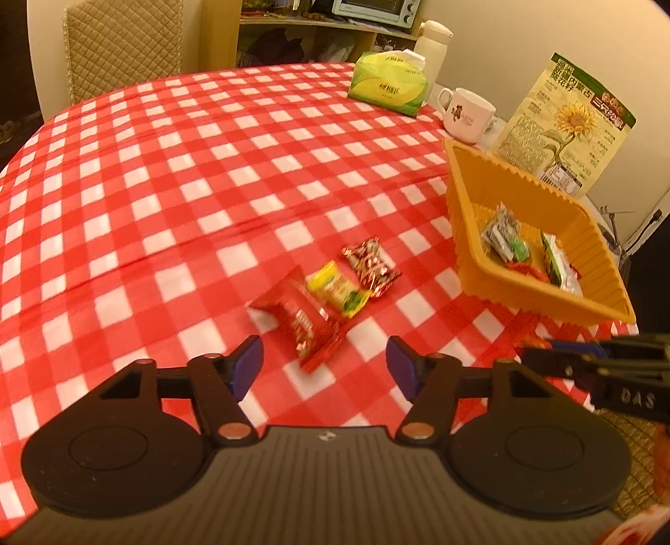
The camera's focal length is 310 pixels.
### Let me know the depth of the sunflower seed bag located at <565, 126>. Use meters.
0.390 m.

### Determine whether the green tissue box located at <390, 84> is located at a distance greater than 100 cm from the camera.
No.

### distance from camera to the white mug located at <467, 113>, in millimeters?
473 mm.

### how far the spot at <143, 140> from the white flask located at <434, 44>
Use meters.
0.577 m.

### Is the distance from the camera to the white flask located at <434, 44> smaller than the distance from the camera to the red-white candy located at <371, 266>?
No.

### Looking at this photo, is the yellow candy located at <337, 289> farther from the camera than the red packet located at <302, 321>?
Yes.

